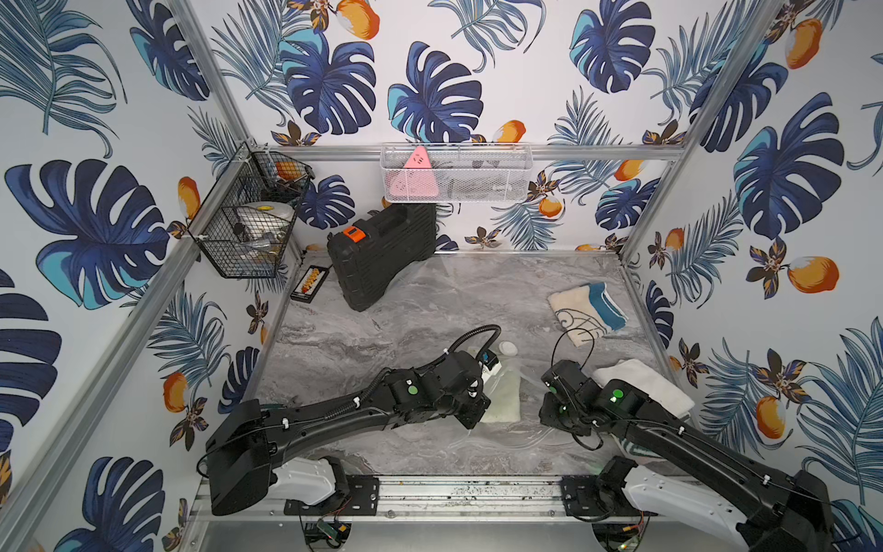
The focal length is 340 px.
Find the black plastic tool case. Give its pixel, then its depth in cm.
(368, 255), 91.1 cm
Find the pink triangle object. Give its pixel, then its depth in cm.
(416, 180), 90.9 cm
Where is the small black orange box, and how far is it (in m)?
(307, 290), 1.111 m
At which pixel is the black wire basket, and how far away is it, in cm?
(242, 229), 85.7 cm
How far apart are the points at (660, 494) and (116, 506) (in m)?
0.916
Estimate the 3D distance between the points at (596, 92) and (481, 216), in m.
0.464
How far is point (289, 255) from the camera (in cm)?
121.7
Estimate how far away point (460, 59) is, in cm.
78.0
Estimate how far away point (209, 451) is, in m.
0.456
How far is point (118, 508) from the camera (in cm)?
57.4
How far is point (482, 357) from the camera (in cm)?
65.7
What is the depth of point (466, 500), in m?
0.766
